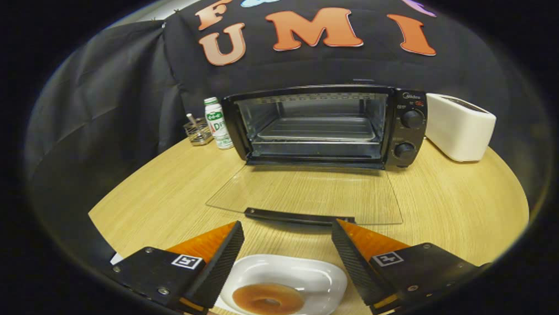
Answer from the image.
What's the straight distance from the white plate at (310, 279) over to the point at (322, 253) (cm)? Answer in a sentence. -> A straight line from the white plate at (310, 279) to the point at (322, 253) would be 4.5 centimeters long.
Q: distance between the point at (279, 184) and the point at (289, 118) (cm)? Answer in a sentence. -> From the point at (279, 184) to the point at (289, 118) it is 27.0 centimeters.
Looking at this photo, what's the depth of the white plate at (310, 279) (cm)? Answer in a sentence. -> Relative to the camera, the white plate at (310, 279) sits at a depth of 16.0 centimeters.
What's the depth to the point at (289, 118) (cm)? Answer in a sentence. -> The image puts the point at (289, 118) at a depth of 53.4 centimeters.
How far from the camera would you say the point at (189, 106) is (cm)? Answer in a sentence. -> The depth of the point at (189, 106) is 103.1 centimeters.
